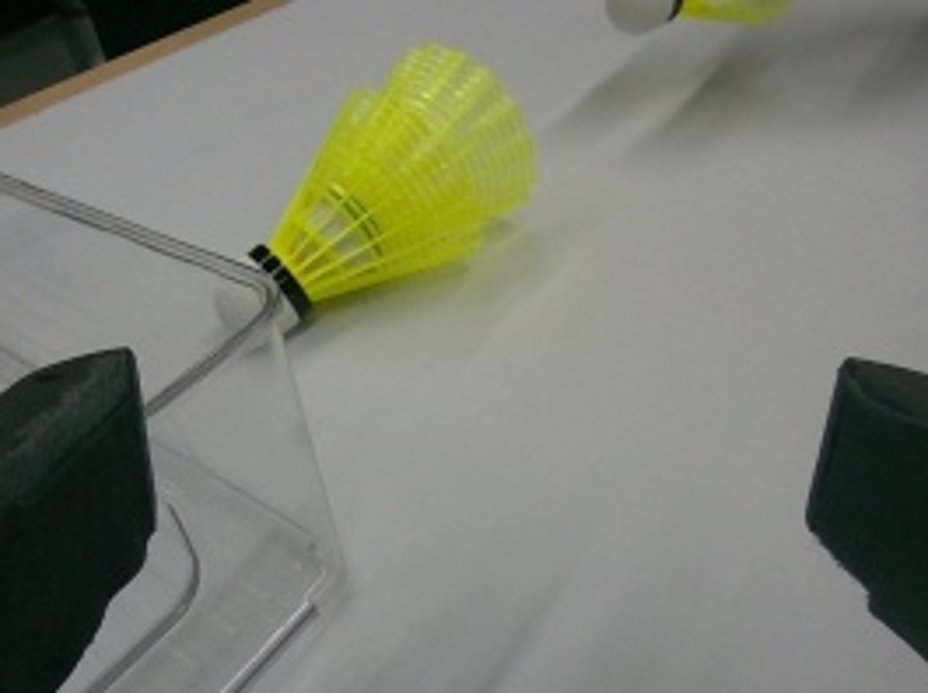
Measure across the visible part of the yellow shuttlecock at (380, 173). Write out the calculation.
Real size ≈ 6.2 cm
Edges: (336, 115), (448, 263)
Size in pixels = √((448 - 336)² + (263 - 115)²) = 186 px
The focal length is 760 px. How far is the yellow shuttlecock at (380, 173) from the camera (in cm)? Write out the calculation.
Depth = focal length · real size / size in pixels = 760 · 6.2 / 186 = 25.3 cm
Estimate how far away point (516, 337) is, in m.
0.24
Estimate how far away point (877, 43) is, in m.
0.38
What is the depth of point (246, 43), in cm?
48.7
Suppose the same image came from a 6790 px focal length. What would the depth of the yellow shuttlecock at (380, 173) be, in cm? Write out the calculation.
Depth = focal length · real size / size in pixels = 6790 · 6.2 / 186 = 226.3 cm
